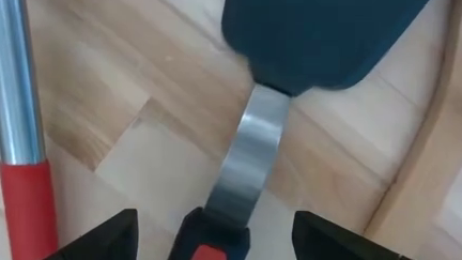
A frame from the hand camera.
Where is the round dark spatula at pixel (316,23) relative to my fingertips, in my own frame in cm? Answer in a sentence.
Your fingertips get to the round dark spatula at pixel (316,23) if you move the hand 3.9 cm right, 6.0 cm up and 4.6 cm forward.
Alignment to the red handle at pixel (26,179), two components please: lateral and vertical. I need it in cm. Answer in a sentence.
To point right at the red handle at pixel (26,179), I need to shift 7.4 cm left and 0.2 cm up.
Please estimate how far the red handle at pixel (26,179) lies ahead of the gripper tips along its pointing axis. I need it in cm. Answer in a sentence.
The fingertips would draw level with the red handle at pixel (26,179) after a forward move of 3.3 cm.
